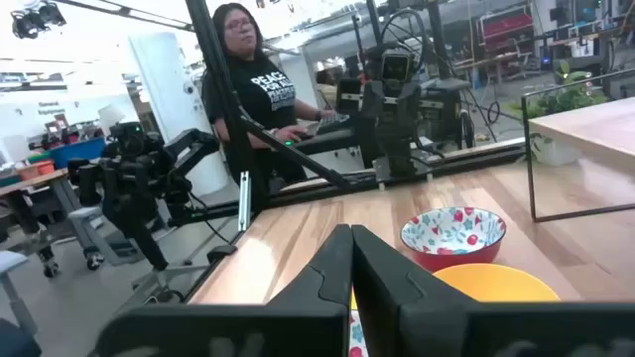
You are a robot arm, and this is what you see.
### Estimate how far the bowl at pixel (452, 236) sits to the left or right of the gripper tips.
Around 17.0 centimeters to the right.

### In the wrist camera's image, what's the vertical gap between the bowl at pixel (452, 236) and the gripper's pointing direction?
Looks like 16.9 centimeters down.

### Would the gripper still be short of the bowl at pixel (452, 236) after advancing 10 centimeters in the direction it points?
Yes.

